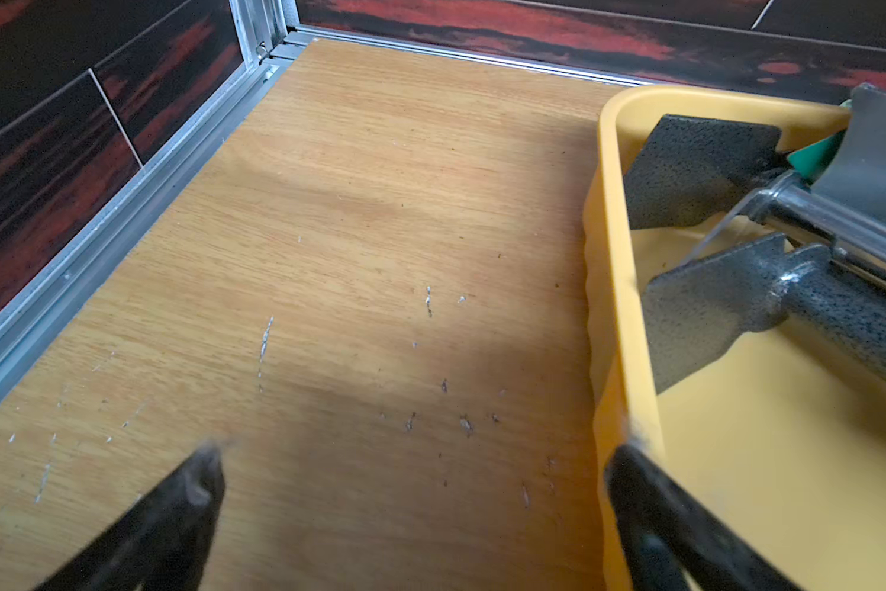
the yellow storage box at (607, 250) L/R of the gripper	right
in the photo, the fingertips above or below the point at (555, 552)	above
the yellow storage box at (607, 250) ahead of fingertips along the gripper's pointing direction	8 cm
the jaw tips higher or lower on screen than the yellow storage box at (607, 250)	lower
